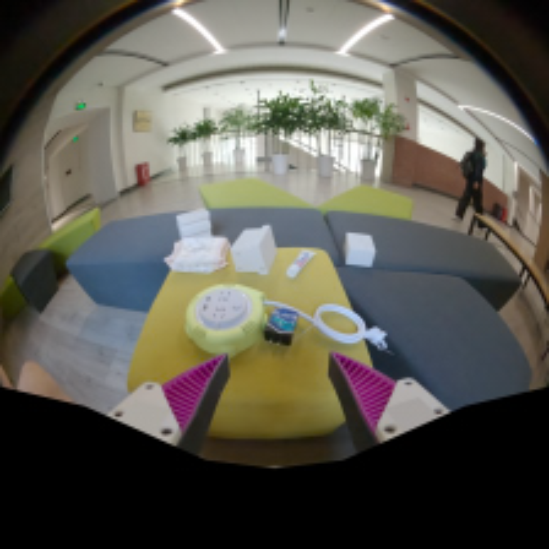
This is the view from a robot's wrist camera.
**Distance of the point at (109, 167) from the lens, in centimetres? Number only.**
317.2

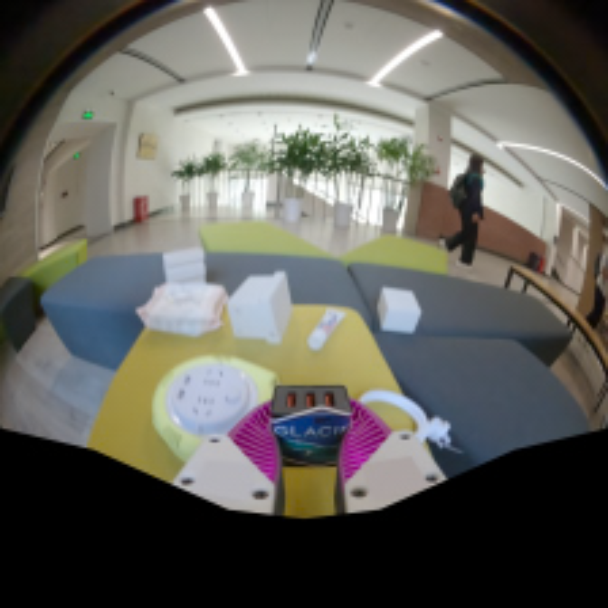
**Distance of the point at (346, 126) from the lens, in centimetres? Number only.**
331.1

